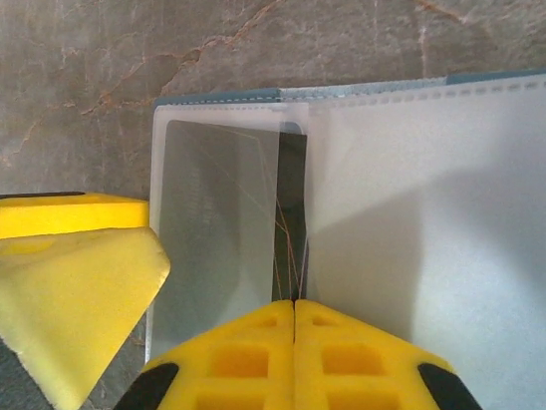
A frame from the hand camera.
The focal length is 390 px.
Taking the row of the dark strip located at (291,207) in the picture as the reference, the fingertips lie below it.
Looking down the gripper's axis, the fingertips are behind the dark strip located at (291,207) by 1.6 cm.
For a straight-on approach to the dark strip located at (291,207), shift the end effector 0.2 cm to the left and 2.2 cm up.
